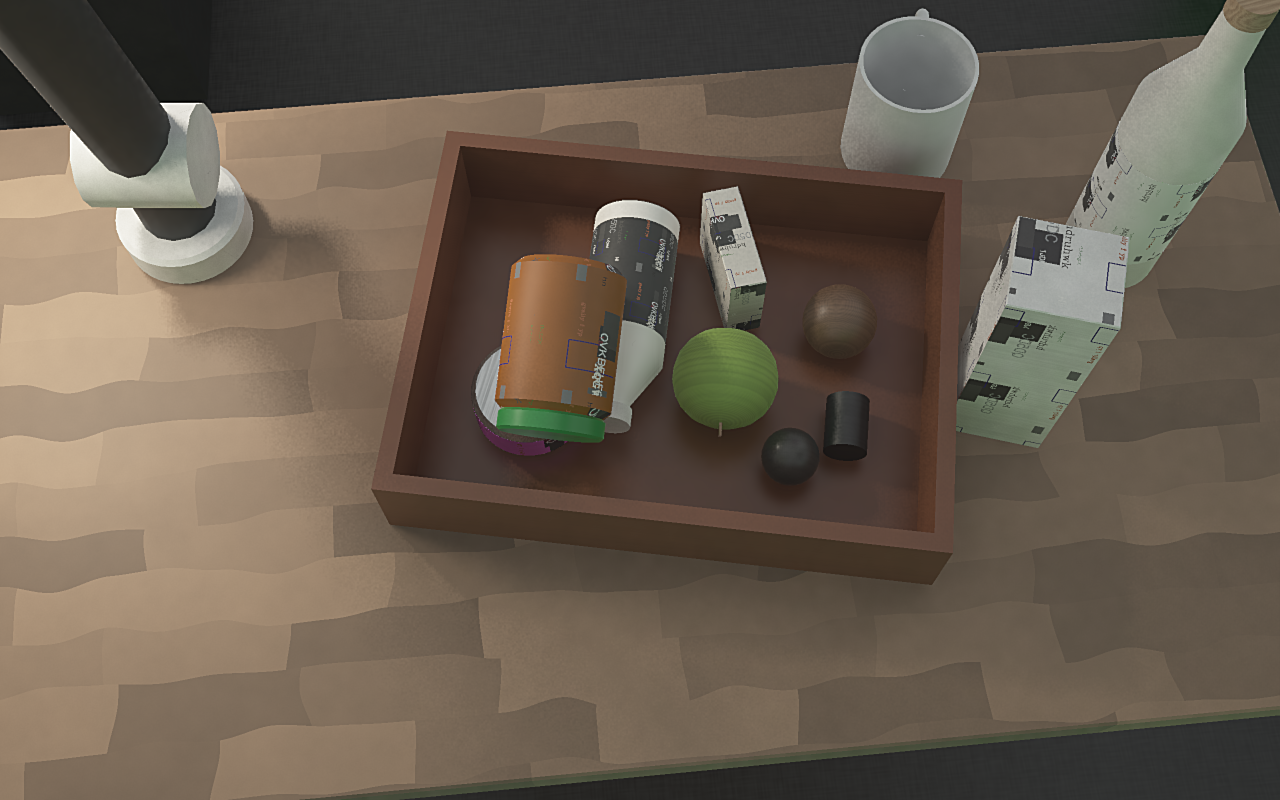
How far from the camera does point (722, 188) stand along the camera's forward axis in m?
1.071

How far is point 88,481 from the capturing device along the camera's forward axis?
1027mm

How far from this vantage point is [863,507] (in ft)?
3.321

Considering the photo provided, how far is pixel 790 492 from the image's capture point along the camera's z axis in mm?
1018

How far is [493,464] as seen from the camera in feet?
3.373

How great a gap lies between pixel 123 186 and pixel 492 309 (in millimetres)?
286

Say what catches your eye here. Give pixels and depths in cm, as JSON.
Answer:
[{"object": "box", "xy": [1039, 329], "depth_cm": 87.7}, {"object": "jar", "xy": [560, 348], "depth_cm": 92.2}]

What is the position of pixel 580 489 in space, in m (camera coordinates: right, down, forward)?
(-0.044, 0.067, 1.019)

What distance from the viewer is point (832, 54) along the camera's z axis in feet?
7.286

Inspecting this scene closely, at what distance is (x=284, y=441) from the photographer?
104.0 centimetres

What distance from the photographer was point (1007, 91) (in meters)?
1.170

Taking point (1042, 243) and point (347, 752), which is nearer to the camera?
point (1042, 243)

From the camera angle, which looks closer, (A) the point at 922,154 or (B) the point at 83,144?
(B) the point at 83,144

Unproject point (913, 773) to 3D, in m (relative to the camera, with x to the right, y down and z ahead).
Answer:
(0.351, 0.479, 1.752)

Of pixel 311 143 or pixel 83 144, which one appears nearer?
pixel 83 144

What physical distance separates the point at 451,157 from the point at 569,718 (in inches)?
17.05

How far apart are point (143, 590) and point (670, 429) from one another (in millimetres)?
404

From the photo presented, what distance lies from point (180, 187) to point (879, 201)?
52.4cm
